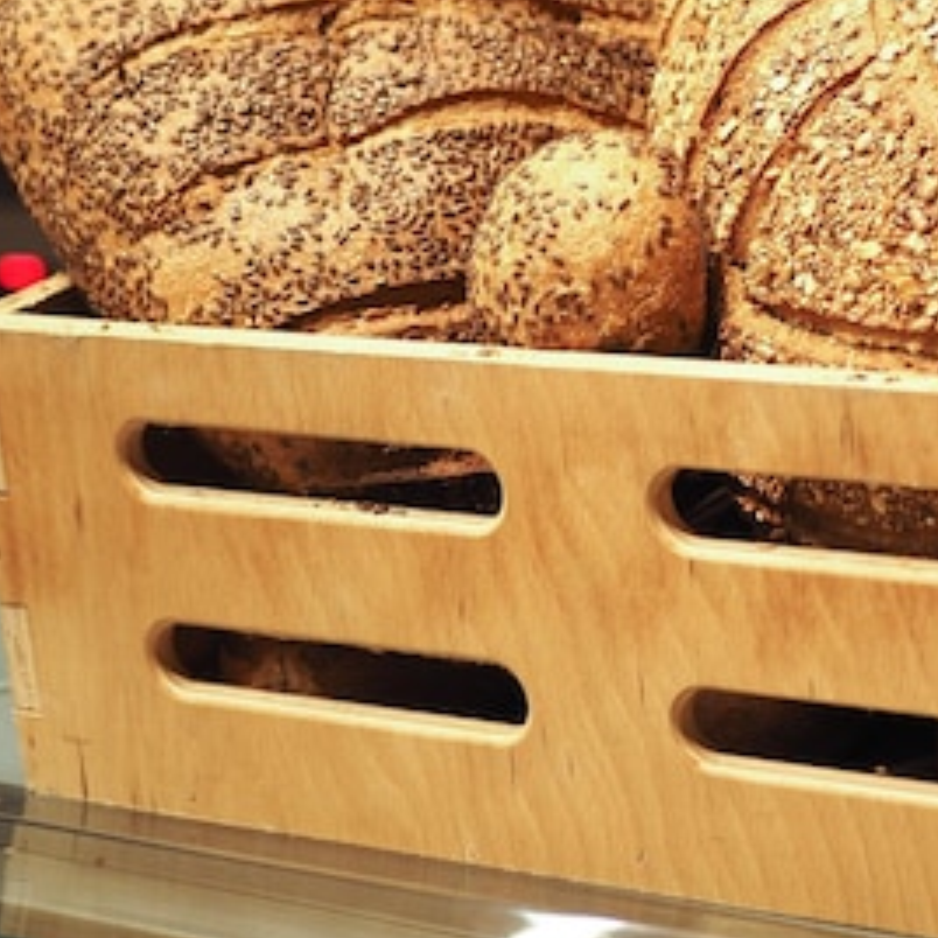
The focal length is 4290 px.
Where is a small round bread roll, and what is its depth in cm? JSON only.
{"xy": [593, 250], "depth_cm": 118.6}
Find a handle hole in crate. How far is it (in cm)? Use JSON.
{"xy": [908, 747], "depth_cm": 121.7}
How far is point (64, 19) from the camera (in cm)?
138.4
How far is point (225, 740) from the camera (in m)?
1.259
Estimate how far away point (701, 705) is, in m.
1.175
